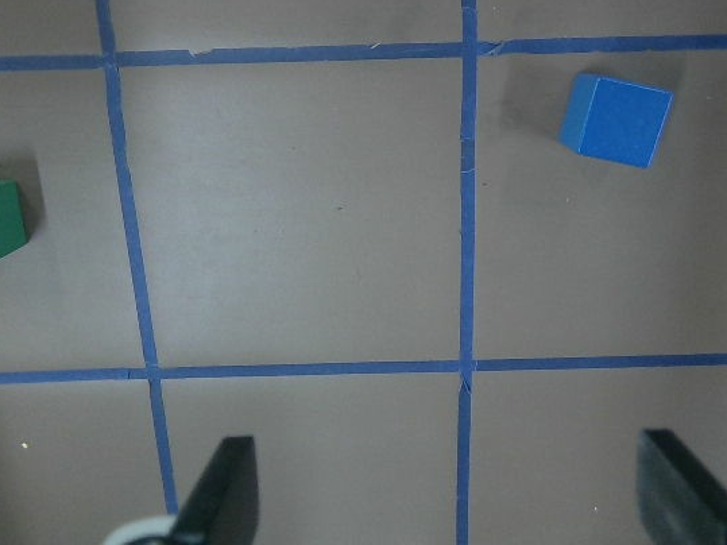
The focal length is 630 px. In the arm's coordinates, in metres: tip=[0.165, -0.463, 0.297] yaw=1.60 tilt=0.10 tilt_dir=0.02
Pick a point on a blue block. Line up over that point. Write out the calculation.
Blue block: at (617, 122)
Spot straight below the gripper: (413, 214)
Gap right in the image ~ 0.125 m
Gap up in the image ~ 0.067 m
Image right, in the arm's axes = (cos(yaw), sin(yaw)) = (cos(1.60), sin(1.60)) = (-0.029, 1.000)
Image up, in the arm's axes = (-sin(yaw), cos(yaw)) = (-1.000, -0.029)
Move = gap right * image right + gap up * image up = 0.125 * (-0.029, 1.000) + 0.067 * (-1.000, -0.029) = (-0.071, 0.123) m
Target = tip + move = (0.165, -0.463) + (-0.071, 0.123) = (0.094, -0.340) m
Distance to move = sqrt((-0.071)**2 + 0.123**2) = 0.142 m
Already lined up (within 0.02 m)? 0.142 >= 0.02, so no
